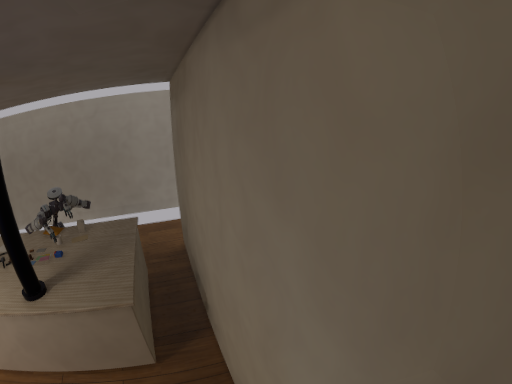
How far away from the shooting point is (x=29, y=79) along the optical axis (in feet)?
4.826

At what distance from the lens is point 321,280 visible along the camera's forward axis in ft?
1.586

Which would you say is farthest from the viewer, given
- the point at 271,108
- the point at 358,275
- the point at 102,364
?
the point at 102,364

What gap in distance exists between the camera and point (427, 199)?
0.251m

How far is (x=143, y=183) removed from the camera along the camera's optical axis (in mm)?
5583

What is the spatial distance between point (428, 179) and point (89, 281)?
8.236 ft

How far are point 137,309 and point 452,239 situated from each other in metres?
2.343

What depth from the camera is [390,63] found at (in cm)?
26.4

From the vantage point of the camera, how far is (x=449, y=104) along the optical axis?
0.204 metres

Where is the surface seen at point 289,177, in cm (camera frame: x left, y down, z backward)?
(-7.1, -3.1, -55.6)

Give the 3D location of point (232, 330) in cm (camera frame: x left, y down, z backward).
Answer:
(14.7, 86.6, -148.1)

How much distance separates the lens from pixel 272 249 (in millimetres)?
699

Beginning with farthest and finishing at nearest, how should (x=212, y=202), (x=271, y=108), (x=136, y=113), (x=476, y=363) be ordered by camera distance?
(x=136, y=113), (x=212, y=202), (x=271, y=108), (x=476, y=363)

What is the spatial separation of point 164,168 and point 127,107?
1614mm

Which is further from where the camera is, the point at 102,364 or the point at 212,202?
the point at 102,364

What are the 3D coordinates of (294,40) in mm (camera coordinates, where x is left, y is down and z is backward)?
(-75, -293, -447)

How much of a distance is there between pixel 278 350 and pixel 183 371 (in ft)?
6.279

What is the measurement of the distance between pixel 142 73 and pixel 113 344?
2.750 meters

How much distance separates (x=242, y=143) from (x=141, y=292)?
233.4 centimetres

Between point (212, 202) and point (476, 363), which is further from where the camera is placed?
point (212, 202)

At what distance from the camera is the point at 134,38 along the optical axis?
46.97 inches

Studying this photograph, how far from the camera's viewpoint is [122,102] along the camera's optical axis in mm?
4880
